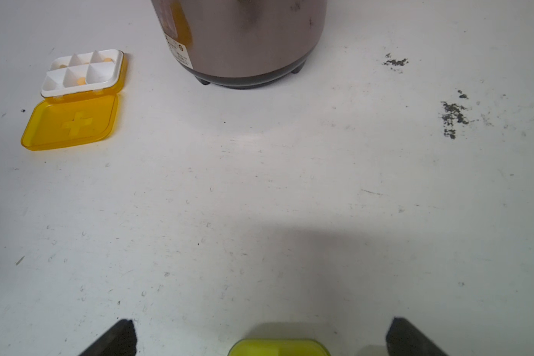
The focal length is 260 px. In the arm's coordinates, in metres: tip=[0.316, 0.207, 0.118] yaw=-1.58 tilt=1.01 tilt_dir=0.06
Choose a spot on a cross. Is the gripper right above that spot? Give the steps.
Cross: at (77, 123)
Where the gripper would land: (276, 341)
Gap right in the picture ≈ -0.230 m
Gap up in the picture ≈ 0.205 m
Picture right, in the arm's axes = (cos(yaw), sin(yaw)) = (cos(-1.58), sin(-1.58)) = (-0.009, -1.000)
Picture up, in the arm's axes = (-sin(yaw), cos(yaw)) = (1.000, -0.009)
Move = gap right * picture right + gap up * picture up = -0.230 * (-0.009, -1.000) + 0.205 * (1.000, -0.009) = (0.207, 0.228) m
Target = tip + move = (0.316, 0.207) + (0.207, 0.228) = (0.523, 0.435) m
Distance to move = sqrt(0.207^2 + 0.228^2) = 0.308 m
Lined up (within 0.02 m)? 0.308 >= 0.02, so no
